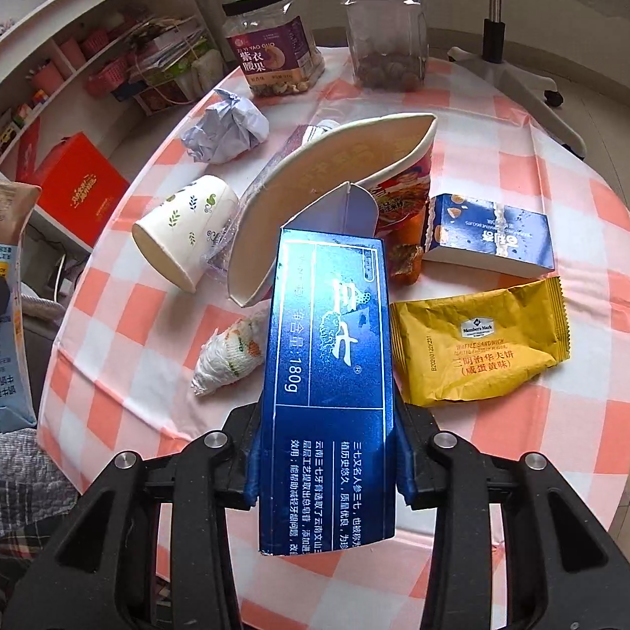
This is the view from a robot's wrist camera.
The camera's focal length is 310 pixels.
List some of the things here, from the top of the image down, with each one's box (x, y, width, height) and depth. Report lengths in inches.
crumpled plastic wrapper: [181, 88, 88, 76], 10.9 in
white paper cup: [132, 175, 106, 118], 7.7 in
yellow snack packet: [390, 276, 180, 130], 7.2 in

